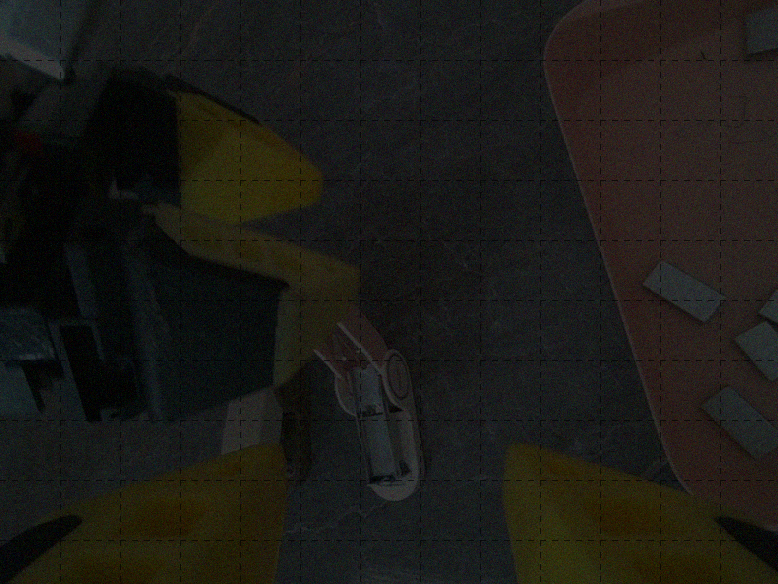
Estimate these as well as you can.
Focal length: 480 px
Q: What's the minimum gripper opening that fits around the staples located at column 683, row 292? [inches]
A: 0.5 inches
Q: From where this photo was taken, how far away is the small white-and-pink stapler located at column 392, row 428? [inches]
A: 8.3 inches
